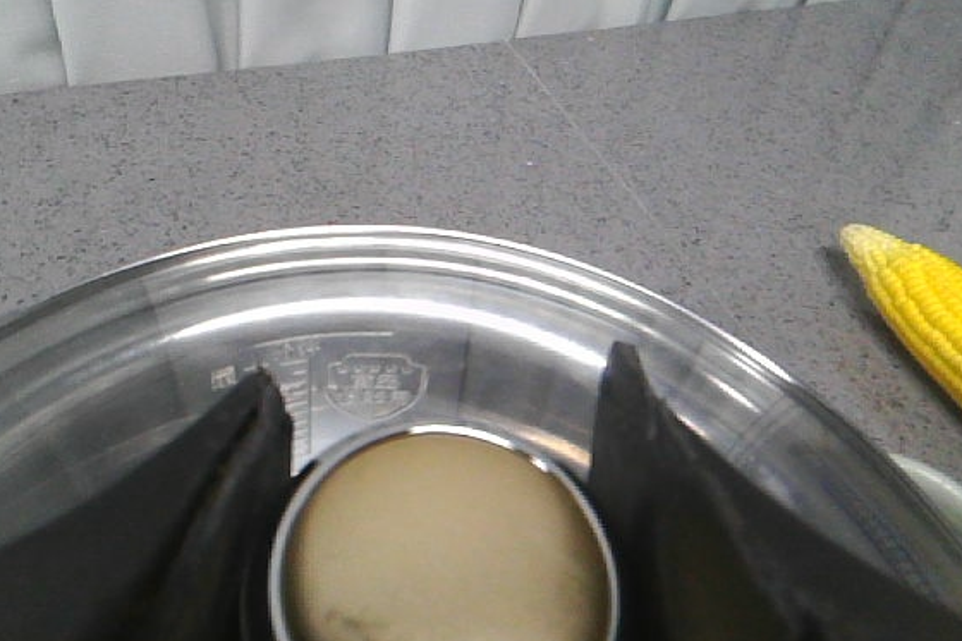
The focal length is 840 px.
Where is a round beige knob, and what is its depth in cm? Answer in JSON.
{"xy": [445, 566], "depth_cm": 9.5}
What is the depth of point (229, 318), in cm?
20.7
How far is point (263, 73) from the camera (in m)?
0.512
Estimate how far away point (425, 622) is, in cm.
9.0
